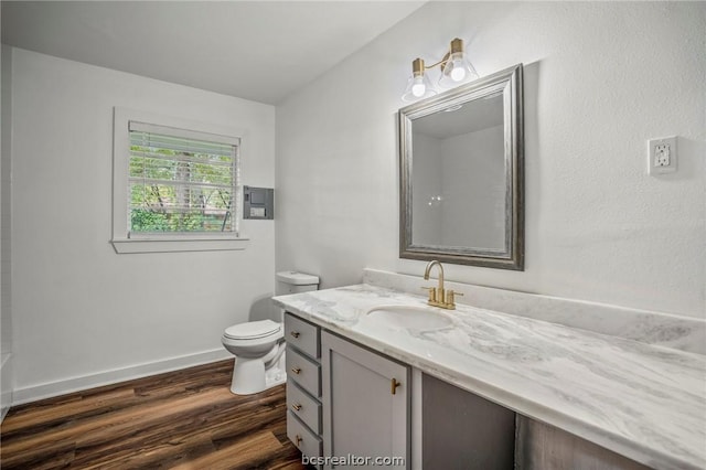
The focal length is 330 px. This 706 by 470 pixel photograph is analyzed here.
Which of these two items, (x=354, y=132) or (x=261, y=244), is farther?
(x=261, y=244)

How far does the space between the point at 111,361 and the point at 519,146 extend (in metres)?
3.04

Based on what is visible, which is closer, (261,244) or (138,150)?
(138,150)

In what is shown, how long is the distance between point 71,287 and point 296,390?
1900mm

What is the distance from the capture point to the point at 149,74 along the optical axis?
258 centimetres

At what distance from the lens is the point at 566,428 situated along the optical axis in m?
0.67

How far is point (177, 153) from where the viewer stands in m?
2.79

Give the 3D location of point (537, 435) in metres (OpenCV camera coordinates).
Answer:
(0.69, 0.75, 1.25)

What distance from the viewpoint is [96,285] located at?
96.9 inches

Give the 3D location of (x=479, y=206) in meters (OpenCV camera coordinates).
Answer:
(0.59, -0.13, 1.55)

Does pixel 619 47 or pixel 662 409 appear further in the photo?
pixel 619 47

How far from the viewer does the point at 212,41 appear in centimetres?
213

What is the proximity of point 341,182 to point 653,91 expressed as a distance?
169cm

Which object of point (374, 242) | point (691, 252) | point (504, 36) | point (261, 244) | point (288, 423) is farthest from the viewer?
point (261, 244)

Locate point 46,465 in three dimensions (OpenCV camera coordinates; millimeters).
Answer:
(-1495, 1124, 1635)

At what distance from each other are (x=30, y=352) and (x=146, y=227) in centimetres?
108

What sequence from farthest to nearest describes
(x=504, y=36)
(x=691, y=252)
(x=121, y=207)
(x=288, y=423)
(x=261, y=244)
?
1. (x=261, y=244)
2. (x=121, y=207)
3. (x=288, y=423)
4. (x=504, y=36)
5. (x=691, y=252)

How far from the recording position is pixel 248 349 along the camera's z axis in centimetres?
222

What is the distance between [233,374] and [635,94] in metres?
2.71

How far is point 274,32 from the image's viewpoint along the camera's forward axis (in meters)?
2.04

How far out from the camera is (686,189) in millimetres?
1003

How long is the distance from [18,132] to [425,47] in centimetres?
262

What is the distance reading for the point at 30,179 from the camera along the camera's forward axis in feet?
7.31
